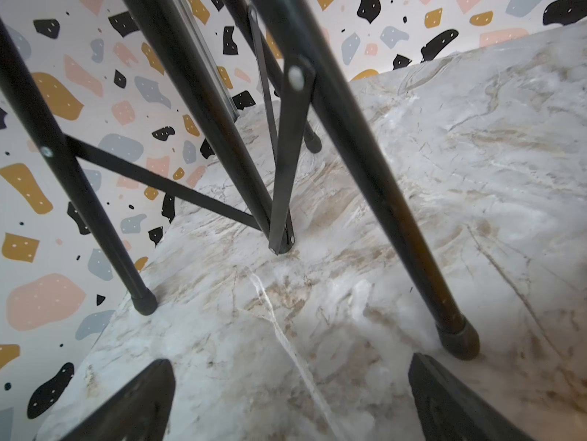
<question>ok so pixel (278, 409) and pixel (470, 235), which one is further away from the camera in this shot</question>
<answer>pixel (470, 235)</answer>
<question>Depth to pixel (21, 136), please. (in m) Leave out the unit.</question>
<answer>0.245</answer>
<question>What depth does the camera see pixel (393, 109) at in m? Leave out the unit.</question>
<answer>0.316</answer>
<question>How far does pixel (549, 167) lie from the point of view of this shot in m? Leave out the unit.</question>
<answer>0.195</answer>
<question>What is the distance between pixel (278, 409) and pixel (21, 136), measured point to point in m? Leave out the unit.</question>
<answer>0.335</answer>
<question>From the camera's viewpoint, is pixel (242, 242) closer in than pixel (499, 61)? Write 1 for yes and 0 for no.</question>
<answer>1</answer>
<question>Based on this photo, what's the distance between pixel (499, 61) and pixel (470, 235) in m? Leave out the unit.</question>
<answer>0.253</answer>
